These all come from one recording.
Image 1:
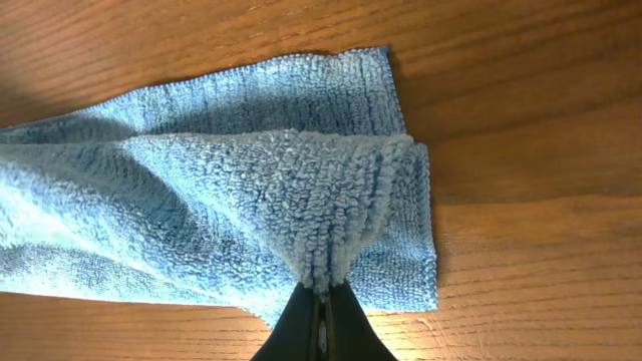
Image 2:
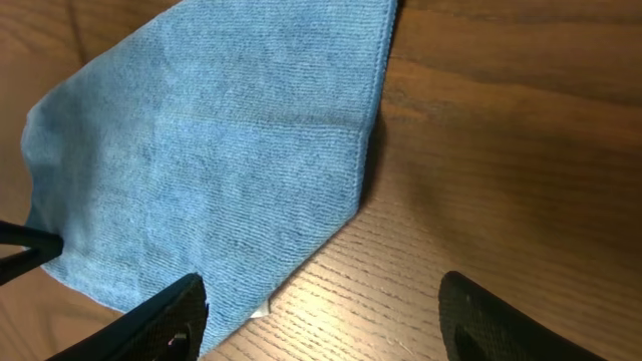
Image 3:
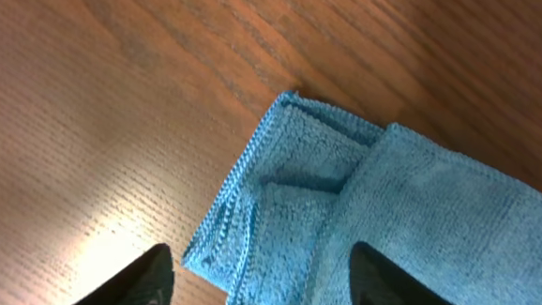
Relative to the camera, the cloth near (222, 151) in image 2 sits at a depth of 19.2 cm.
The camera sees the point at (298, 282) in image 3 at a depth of 13.7 cm.
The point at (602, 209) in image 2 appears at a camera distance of 11.9 cm.
